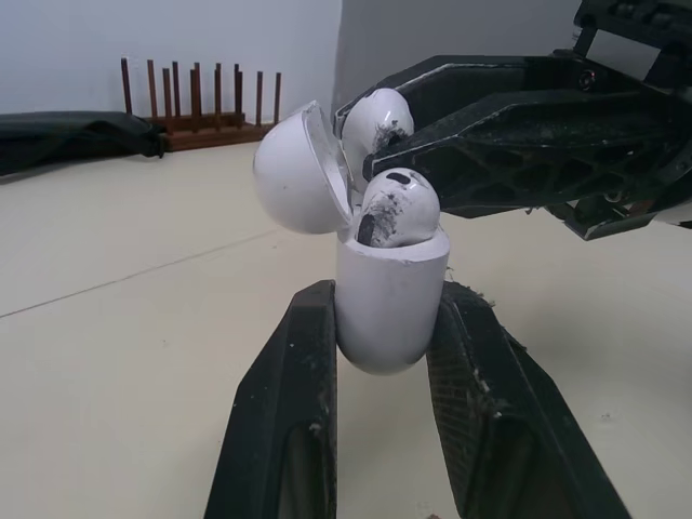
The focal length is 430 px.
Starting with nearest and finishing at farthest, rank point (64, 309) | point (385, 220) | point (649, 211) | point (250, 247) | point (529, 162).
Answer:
point (385, 220) < point (529, 162) < point (649, 211) < point (64, 309) < point (250, 247)

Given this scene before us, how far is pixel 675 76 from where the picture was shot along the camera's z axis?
0.339ft

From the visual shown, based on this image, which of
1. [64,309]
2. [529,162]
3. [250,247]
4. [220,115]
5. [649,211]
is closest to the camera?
[529,162]

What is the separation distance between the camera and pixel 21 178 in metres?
0.414

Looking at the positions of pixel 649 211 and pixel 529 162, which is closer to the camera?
pixel 529 162

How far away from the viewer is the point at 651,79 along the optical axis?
0.349 ft

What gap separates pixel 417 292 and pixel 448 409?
0.020 m

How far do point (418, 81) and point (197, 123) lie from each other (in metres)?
0.634

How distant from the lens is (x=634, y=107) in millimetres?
102

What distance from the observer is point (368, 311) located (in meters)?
0.075

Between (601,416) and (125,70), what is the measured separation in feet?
2.223

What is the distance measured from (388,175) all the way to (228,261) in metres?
0.259

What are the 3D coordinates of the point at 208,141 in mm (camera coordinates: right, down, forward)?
(-198, -170, 599)

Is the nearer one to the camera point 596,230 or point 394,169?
point 394,169

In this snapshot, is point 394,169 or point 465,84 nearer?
point 394,169

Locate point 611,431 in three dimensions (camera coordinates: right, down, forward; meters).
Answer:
(0.128, 0.083, 0.203)

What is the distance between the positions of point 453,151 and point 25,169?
498mm

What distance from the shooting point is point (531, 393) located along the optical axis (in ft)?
0.203

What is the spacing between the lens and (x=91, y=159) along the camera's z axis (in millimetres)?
493

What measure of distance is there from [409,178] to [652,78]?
81 mm

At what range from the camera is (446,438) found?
73 mm

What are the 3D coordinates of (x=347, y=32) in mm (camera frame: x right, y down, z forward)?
(0, -454, 837)

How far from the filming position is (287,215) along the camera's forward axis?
3.05 inches
